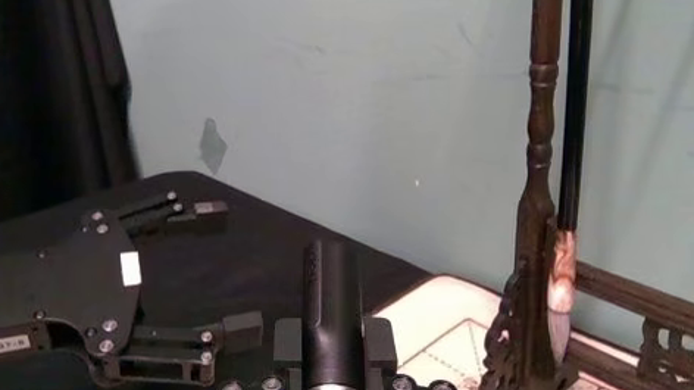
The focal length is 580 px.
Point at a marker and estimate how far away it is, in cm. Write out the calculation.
Pixel: (331, 287)
Edges: (303, 346), (363, 346)
Apparent size = 363 - 303 = 60 px
Physical size ≈ 1.6 cm
Depth = focal length · physical size / apparent size = 580 · 1.6 / 60 = 15.5 cm
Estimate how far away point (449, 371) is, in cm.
37.1
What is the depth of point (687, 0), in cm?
30.3
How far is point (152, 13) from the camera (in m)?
0.735
